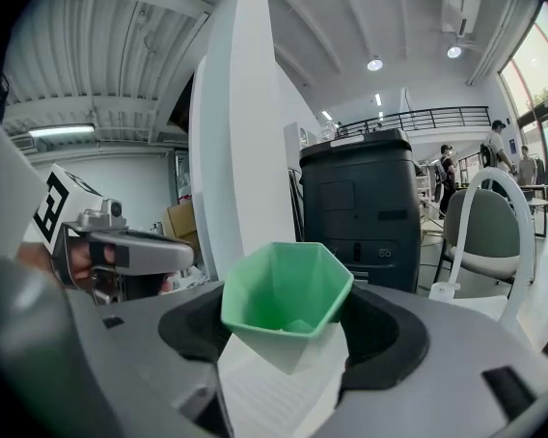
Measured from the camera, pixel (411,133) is ten feet away.
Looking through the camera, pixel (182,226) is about four feet away.
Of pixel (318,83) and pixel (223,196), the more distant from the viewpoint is pixel (318,83).
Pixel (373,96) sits twelve feet from the camera.
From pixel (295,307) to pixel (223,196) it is one foot.
